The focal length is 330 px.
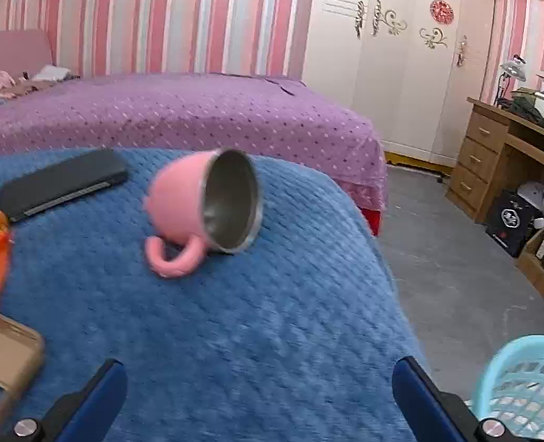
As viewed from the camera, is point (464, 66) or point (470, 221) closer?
point (470, 221)

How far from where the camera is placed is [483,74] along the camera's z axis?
2174mm

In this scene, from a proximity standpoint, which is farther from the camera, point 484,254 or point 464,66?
point 464,66

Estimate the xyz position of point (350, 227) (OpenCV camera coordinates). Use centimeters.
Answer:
(7.8, 0.5, 31.8)

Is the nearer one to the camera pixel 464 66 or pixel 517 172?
pixel 517 172

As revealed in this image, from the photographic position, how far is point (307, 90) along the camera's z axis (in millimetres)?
1617

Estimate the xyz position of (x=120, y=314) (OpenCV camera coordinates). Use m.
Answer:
(-0.094, 0.056, 0.179)

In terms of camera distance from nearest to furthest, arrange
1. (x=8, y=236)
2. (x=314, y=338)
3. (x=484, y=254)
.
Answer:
(x=314, y=338), (x=8, y=236), (x=484, y=254)

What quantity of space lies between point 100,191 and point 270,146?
68.7cm

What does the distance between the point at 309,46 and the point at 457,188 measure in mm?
1398

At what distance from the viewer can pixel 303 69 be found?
83.29 inches

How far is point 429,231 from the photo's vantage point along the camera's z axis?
1.535 m

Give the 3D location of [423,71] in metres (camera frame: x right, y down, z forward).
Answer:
(1.178, -1.202, 2.172)

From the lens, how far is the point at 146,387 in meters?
0.139

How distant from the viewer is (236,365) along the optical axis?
0.523 ft

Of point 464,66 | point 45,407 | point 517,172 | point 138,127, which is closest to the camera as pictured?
point 45,407

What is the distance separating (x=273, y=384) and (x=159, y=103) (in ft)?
3.221

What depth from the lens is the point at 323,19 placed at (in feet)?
6.407

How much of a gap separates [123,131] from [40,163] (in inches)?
22.66

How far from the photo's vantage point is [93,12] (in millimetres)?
2152

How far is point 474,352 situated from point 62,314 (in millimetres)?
1087

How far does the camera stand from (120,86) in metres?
1.396

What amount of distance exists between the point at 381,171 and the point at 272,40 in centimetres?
212.9
